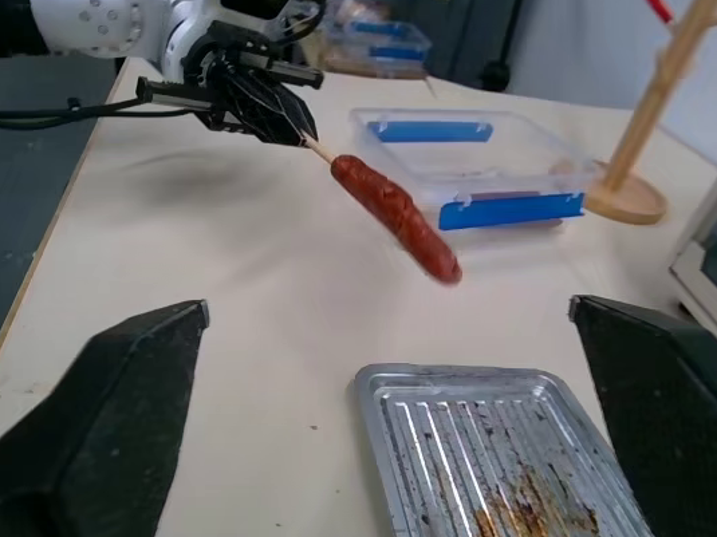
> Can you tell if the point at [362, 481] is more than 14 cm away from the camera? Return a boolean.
true
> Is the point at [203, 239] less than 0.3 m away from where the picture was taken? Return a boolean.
false
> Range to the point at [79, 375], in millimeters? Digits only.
67
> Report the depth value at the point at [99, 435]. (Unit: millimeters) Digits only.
61
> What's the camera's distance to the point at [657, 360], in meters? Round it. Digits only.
0.07
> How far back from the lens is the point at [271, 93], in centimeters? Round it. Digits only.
32
